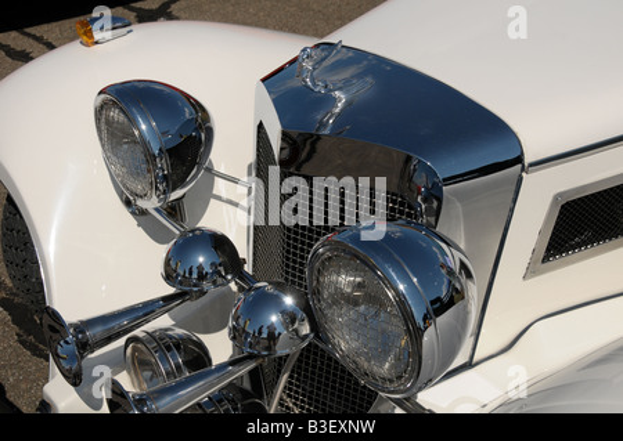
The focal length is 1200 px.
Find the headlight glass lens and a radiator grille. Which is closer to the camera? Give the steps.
Headlight glass lens: pixel (362, 320), depth ≈ 137.7 cm
Radiator grille: pixel (290, 267), depth ≈ 166.3 cm
Compare the depths: 137.7 < 166.3
Closer: headlight glass lens
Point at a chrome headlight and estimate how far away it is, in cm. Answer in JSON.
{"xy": [392, 304], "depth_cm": 134.0}
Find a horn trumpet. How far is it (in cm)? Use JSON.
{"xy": [249, 333], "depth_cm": 146.8}
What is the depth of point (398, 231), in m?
1.361
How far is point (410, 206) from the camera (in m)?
1.487
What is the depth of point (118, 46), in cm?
200.3
